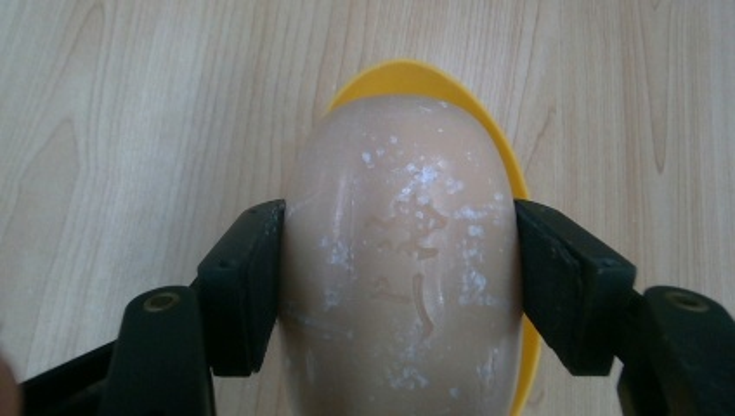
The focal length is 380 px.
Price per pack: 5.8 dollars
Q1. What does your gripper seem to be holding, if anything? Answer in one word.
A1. Soap

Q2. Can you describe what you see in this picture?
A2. A smooth, rounded beige object that looks like a bar of soap is held between two black gripper fingers, above a yellow oval item on a light wood-grain surface.

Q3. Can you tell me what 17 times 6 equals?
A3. It equals 102

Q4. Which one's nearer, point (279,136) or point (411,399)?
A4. Point (411,399).

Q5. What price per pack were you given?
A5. 5.8 dollars

